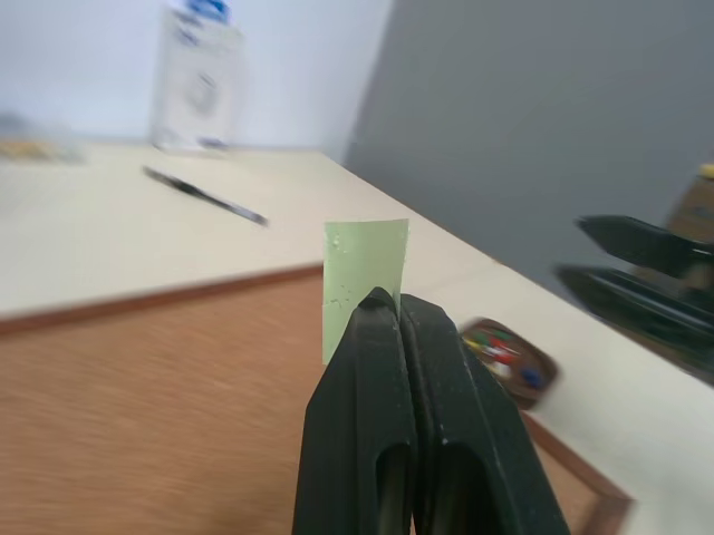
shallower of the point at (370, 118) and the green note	green note
